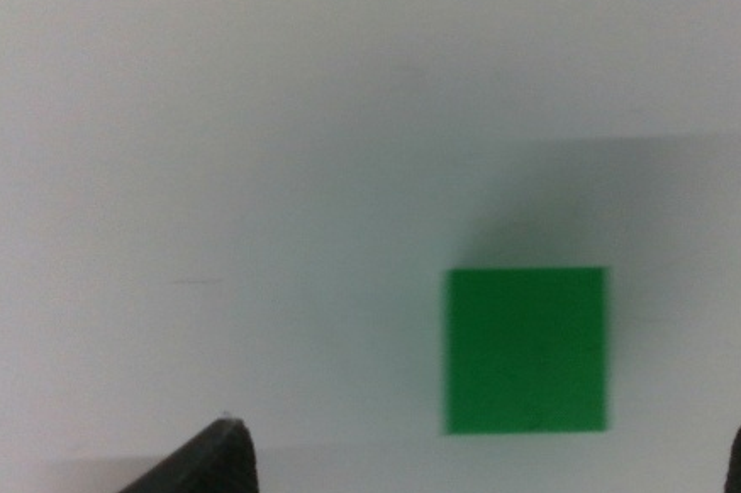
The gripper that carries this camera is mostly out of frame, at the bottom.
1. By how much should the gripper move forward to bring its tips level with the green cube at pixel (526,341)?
roughly 11.7cm
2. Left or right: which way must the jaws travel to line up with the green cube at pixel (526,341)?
right
